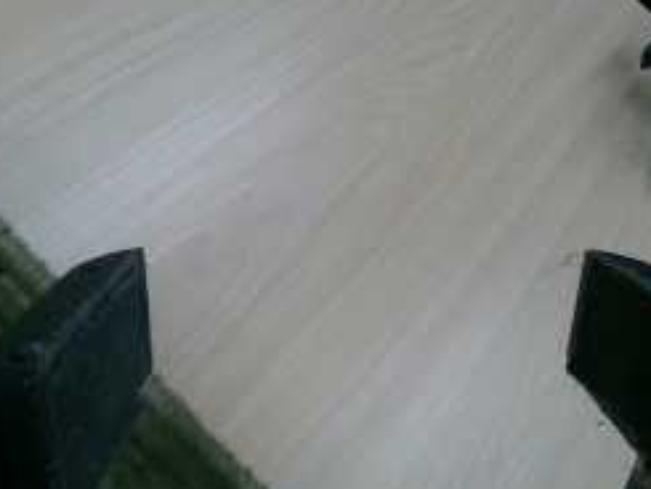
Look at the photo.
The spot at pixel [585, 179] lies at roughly sixteen inches from the camera.
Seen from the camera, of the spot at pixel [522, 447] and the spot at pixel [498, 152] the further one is the spot at pixel [498, 152].
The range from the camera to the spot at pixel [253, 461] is ten inches.
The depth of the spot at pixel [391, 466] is eleven inches.
